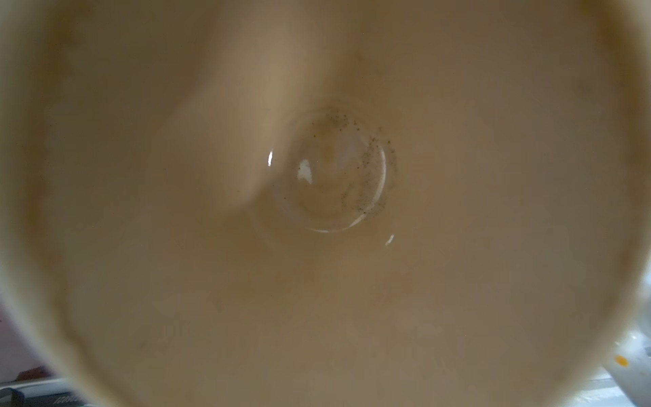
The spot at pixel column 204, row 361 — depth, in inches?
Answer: 2.6
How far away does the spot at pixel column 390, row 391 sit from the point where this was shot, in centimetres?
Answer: 6.4
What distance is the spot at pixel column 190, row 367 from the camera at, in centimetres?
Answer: 5.0
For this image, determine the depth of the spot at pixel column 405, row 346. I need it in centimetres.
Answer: 6.6
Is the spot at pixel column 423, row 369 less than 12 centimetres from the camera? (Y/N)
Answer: Y
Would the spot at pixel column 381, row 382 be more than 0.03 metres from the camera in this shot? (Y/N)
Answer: Y
